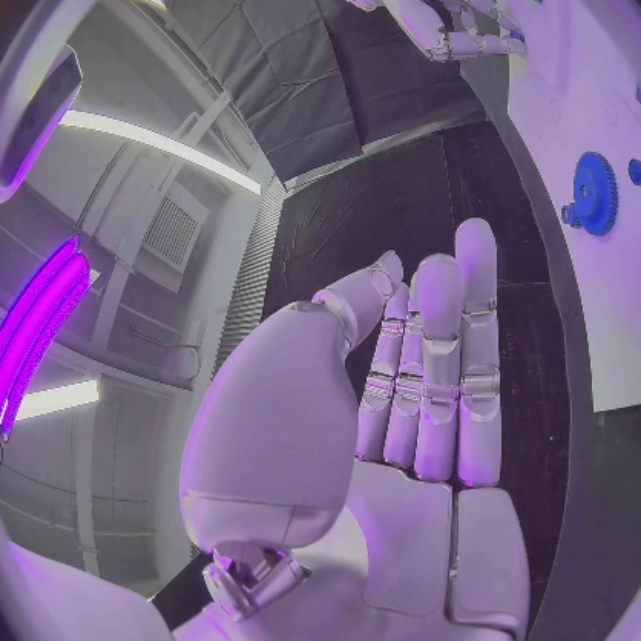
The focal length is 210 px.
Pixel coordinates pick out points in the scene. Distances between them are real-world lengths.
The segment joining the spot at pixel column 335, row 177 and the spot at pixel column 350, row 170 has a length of 111 mm.
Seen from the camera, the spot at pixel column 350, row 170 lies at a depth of 1159 mm.
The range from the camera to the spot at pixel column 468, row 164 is 705 mm.
